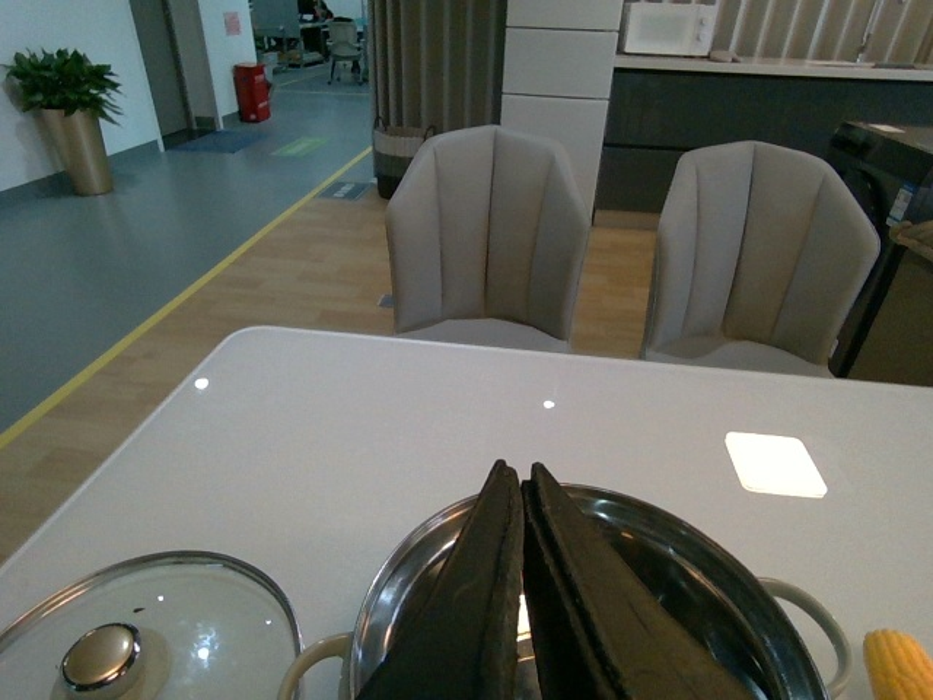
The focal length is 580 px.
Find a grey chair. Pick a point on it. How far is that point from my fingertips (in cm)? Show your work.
Where the fingertips would meet: pixel (516, 480), depth: about 10.2 cm
Grey chair: pixel (487, 239), depth: about 142.5 cm
Ahead = object depth - fingertip depth = 142.5 - 10.2 = 132.3 cm
Right of the fingertips: about 4.6 cm
Down from the fingertips: about -31.0 cm
Straight-line distance = sqrt(ahead^2 + right^2 + down^2) = sqrt(132.3^2 + 4.6^2 + (-31.0)^2) = 136.0 cm
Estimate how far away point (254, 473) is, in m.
0.61
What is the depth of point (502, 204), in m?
1.36
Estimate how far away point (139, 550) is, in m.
0.52
